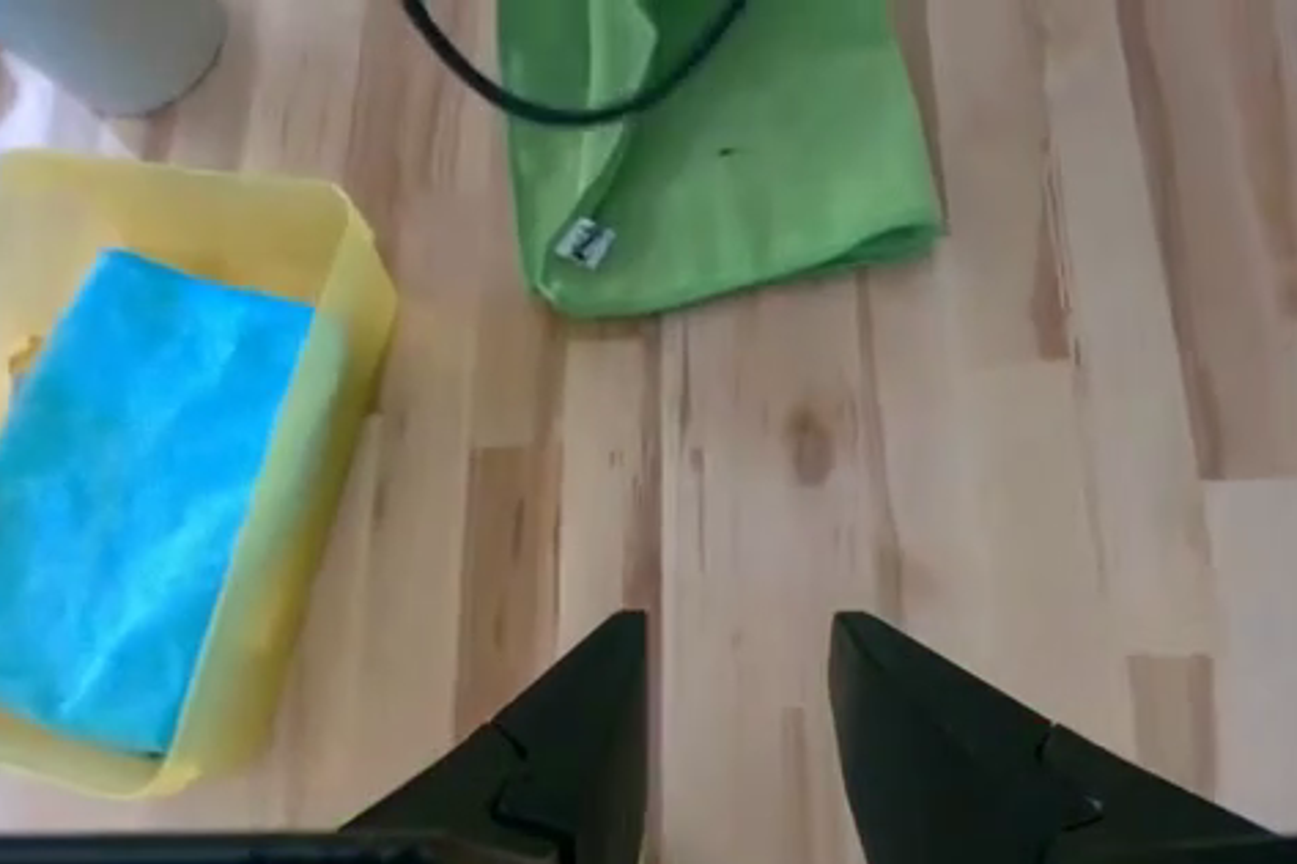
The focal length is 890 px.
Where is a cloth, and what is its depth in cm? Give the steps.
Position in the image: (53, 618)
Opposite edges: (19, 713), (165, 270)
Apparent span = √((165 - 19)² + (713 - 270)²) = 466 px
Physical span ≈ 20.3 cm
Distance from the camera = focal length · physical span / apparent span = 890 · 20.3 / 466 = 38.8 cm
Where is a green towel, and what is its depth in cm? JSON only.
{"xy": [755, 187], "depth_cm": 42.0}
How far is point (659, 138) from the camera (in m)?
0.43
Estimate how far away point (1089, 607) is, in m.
0.35
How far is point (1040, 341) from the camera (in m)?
0.38
